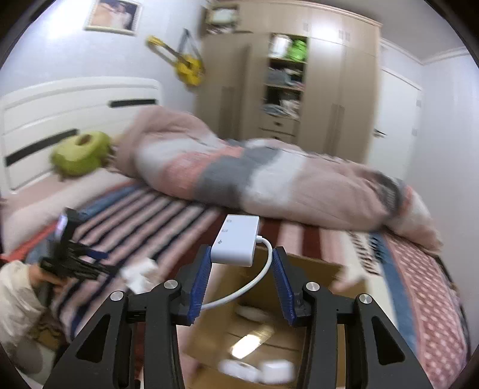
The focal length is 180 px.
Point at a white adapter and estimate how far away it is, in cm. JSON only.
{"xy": [233, 246], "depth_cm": 11.4}
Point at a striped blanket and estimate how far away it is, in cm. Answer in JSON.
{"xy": [133, 223], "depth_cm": 52.5}
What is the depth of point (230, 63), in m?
1.714
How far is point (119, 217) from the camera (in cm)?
53.9
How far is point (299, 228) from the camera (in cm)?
59.0
